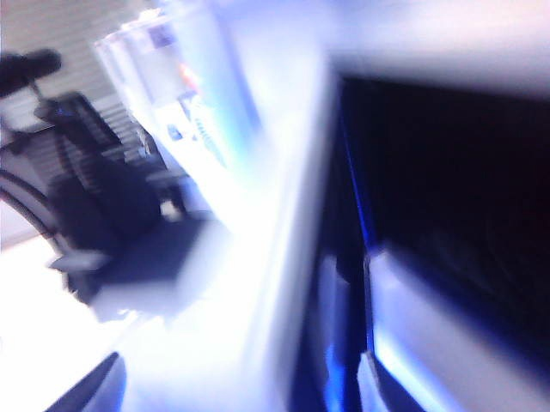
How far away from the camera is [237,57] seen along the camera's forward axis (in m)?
0.510

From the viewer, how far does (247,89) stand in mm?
530

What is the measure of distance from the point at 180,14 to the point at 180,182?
1164 millimetres

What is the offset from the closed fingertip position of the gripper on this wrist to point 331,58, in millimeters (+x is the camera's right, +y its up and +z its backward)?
(59, 179, -283)

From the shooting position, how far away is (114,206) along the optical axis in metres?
1.469

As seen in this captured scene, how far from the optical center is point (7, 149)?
1349 millimetres

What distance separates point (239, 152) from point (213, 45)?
0.473 ft

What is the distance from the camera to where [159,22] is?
1.437 meters

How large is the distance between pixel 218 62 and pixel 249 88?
0.172 feet

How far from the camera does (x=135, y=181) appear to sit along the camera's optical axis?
1576 mm

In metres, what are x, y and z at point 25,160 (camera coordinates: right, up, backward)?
(-0.902, 0.158, -1.391)

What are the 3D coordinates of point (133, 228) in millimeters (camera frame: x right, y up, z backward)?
(-561, -92, -1503)

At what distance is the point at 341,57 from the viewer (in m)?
0.373

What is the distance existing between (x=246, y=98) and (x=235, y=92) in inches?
0.68

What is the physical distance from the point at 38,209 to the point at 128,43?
68.7 cm

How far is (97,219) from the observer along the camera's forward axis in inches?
55.27

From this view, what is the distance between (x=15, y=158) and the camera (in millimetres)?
1359

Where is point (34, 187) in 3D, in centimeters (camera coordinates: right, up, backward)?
(-85.2, 6.0, -136.5)

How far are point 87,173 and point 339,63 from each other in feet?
4.243
